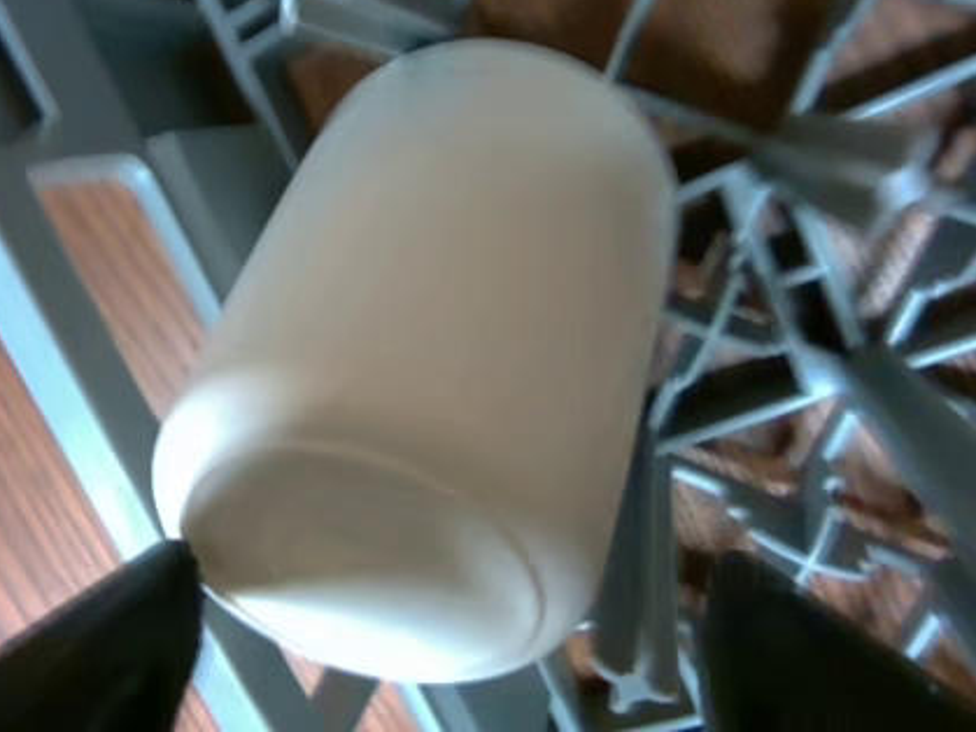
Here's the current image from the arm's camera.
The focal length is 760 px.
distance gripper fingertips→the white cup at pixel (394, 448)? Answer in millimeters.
21

